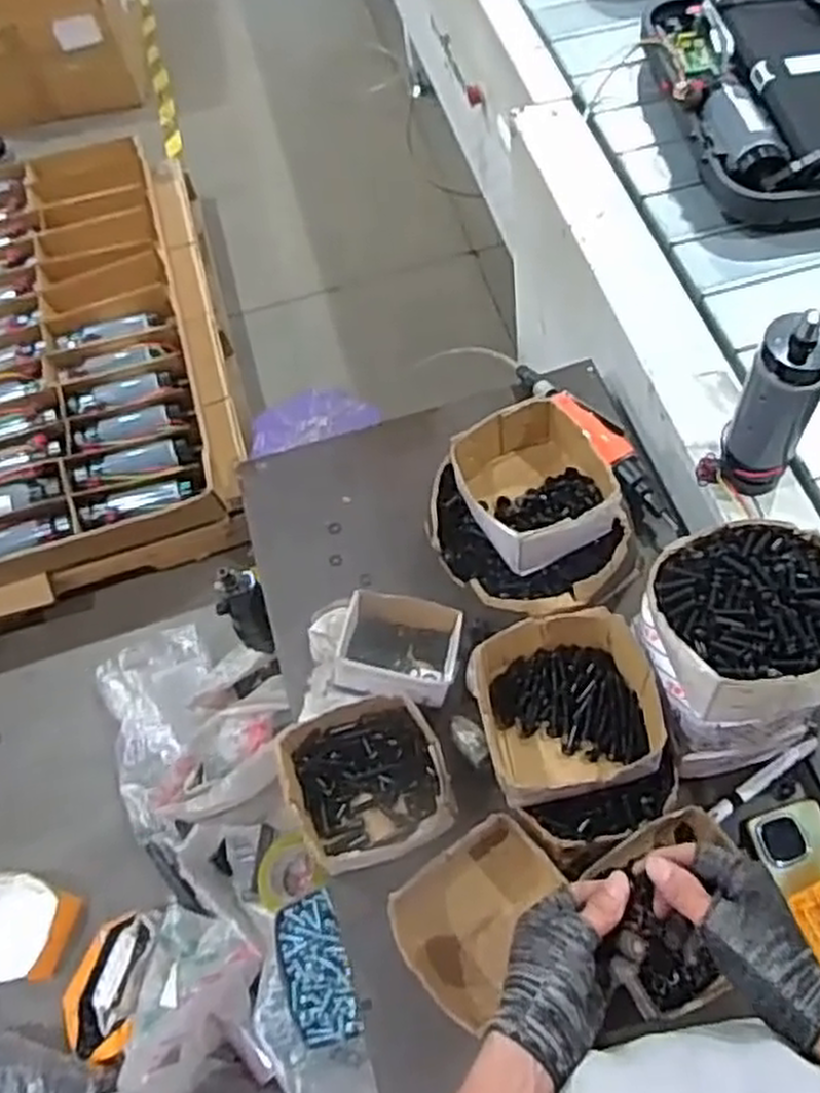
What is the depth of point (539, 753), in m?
0.715
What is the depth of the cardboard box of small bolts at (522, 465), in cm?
88.8
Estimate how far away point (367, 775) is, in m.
0.773
